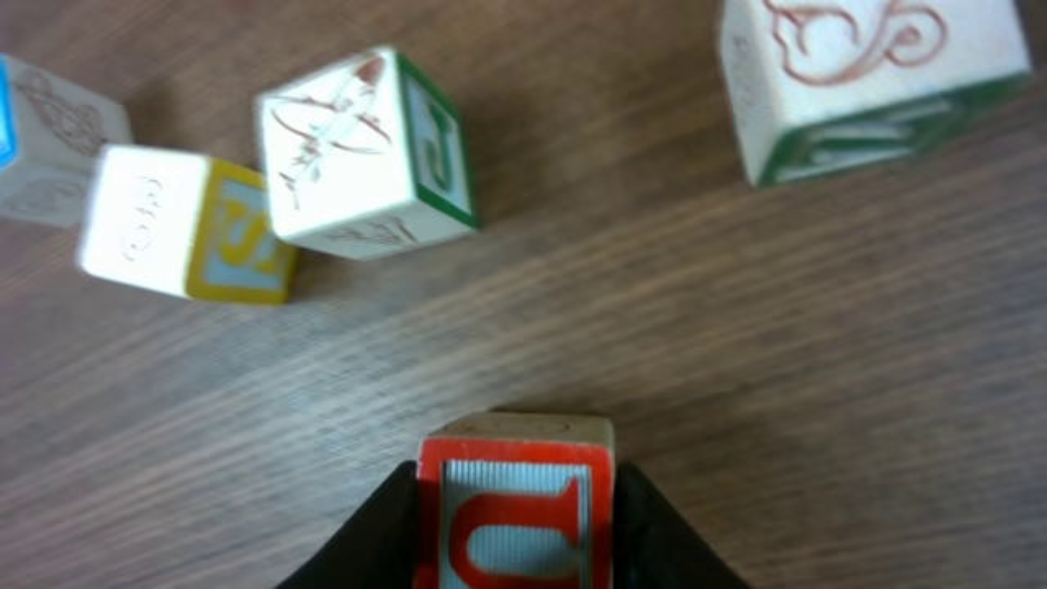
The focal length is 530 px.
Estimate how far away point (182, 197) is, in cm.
11.4
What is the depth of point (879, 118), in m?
0.081
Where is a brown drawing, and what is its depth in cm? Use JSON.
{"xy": [895, 31], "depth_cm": 7.7}
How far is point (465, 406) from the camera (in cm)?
12.1
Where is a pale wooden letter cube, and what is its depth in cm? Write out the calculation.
Pixel: (59, 121)
Edges: (66, 80), (66, 226)
Apparent size = 226 - 80 = 146 px
Real size ≈ 4.2 cm
Distance = focal length · real size / apparent size = 530 · 4.2 / 146 = 15.2 cm
